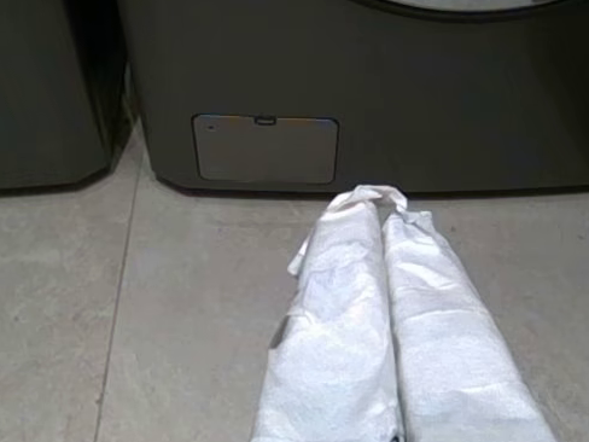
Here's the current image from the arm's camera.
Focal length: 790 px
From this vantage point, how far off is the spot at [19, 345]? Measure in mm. 844
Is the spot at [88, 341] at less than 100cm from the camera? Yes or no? Yes
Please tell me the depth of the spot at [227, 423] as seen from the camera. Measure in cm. 79.4
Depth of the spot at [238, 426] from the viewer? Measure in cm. 79.2
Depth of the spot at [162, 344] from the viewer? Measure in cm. 84.7
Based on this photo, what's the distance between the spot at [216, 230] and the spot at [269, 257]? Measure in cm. 7.6
